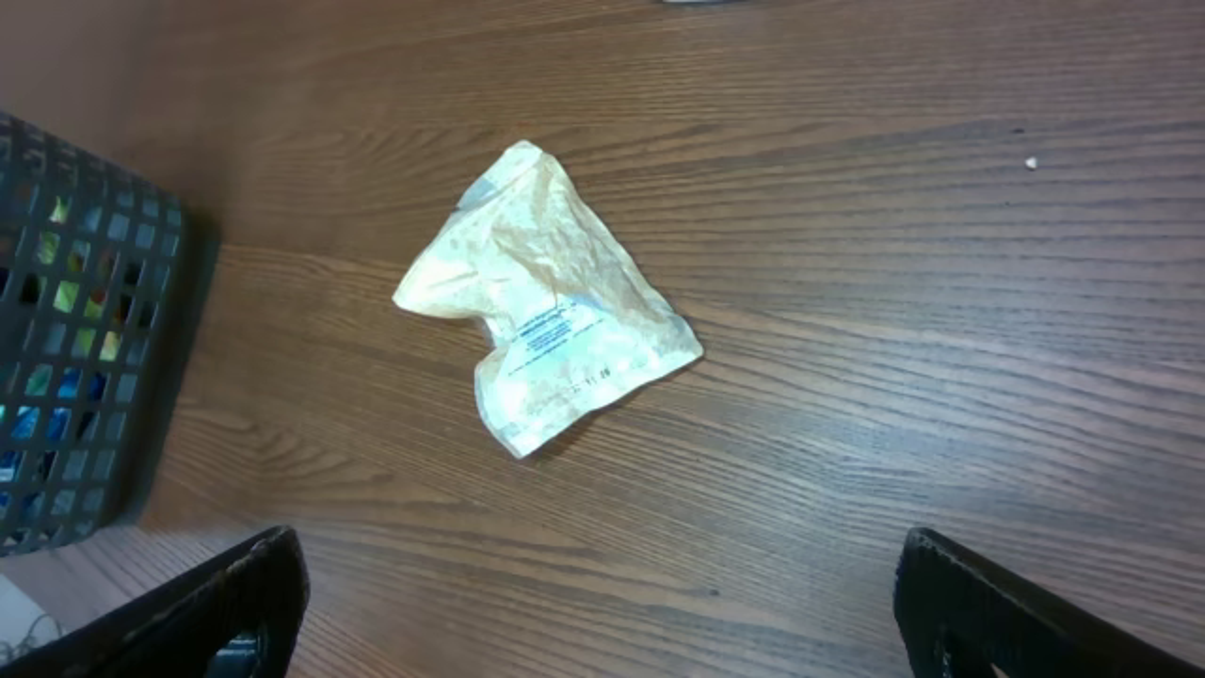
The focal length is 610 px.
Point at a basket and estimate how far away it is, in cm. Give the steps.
Location: (106, 253)
Edge pixels: (108, 162), (108, 522)
Span in the image = 522 - 162 = 360 px
True span ≈ 33.2 cm
Depth = focal length * true span / span in the image = 610 * 33.2 / 360 = 56.3 cm
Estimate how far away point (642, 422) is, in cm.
37.9
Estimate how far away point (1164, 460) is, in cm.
26.4
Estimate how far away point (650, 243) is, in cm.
40.3
